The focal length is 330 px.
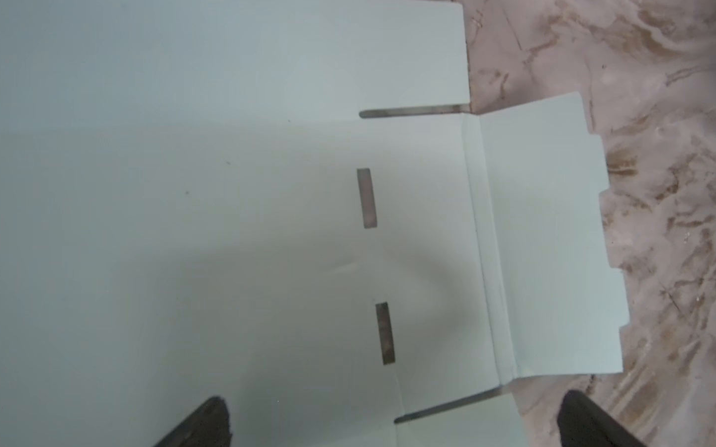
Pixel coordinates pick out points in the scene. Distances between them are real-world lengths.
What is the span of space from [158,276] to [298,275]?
41 mm

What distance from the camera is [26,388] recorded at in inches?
4.08

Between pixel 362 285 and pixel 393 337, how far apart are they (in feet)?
0.069

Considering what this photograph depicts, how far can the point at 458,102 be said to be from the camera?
5.12 inches

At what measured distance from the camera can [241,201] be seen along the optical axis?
116 mm

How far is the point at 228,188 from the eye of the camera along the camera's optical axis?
115mm

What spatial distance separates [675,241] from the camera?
0.143m

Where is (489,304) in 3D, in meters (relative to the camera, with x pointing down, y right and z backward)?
(0.030, 0.052, -0.126)

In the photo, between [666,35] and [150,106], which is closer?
[150,106]

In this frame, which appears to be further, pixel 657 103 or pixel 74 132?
pixel 657 103

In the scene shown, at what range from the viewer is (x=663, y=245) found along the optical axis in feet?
0.464

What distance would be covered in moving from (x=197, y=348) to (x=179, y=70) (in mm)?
83

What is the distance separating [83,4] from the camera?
0.370 feet

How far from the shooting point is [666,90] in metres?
0.147

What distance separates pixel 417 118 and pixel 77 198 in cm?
11.1

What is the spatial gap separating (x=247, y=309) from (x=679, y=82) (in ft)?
0.708

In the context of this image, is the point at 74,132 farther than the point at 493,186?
No

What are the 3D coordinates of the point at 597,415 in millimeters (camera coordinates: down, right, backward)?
(43, 58, -75)

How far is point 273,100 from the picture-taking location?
11.9 cm

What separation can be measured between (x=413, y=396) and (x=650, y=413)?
111mm

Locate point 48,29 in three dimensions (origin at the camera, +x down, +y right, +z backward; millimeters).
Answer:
(-54, -91, -111)
